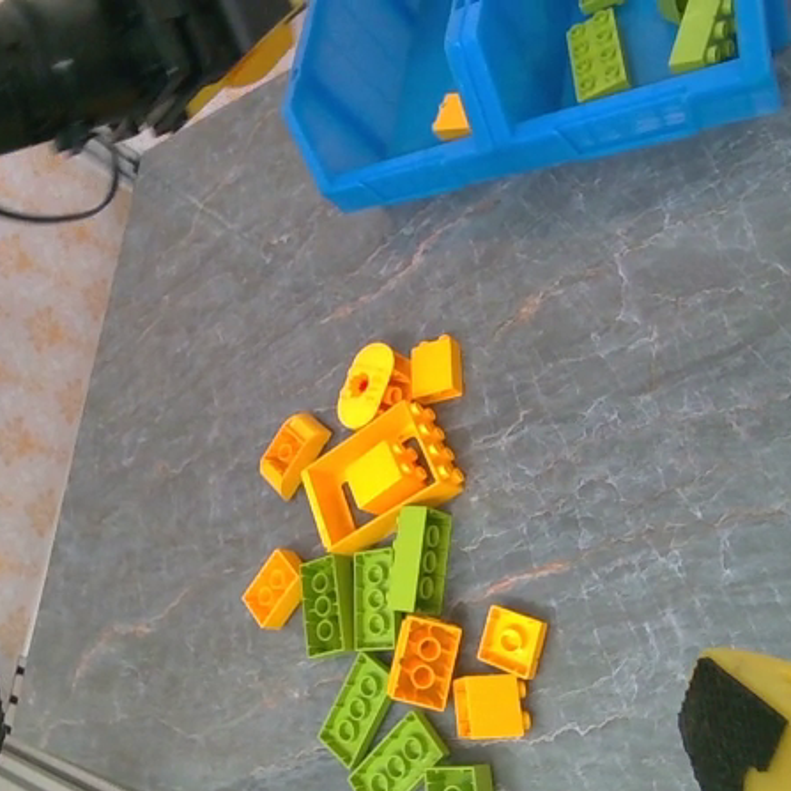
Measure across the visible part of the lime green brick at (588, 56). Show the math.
Real size: about 3.3 cm
Endpoints: (570, 61), (622, 49)
Size in the image = sqrt((622 - 570)^2 + (61 - 49)^2) = 53 px
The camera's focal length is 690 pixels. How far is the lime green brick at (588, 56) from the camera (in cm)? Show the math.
Depth = focal length * real size / size in the image = 690 * 3.3 / 53 = 43.0 cm
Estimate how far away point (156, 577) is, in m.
0.620
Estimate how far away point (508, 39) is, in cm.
42.6
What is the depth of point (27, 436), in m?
0.825
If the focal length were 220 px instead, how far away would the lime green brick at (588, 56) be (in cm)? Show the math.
Depth = focal length * real size / size in the image = 220 * 3.3 / 53 = 13.7 cm
